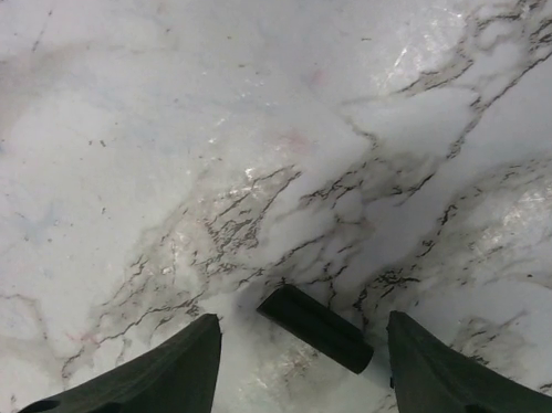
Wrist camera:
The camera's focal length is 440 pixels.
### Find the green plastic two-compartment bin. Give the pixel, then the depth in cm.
Not in this picture.

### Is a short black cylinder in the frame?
Yes.

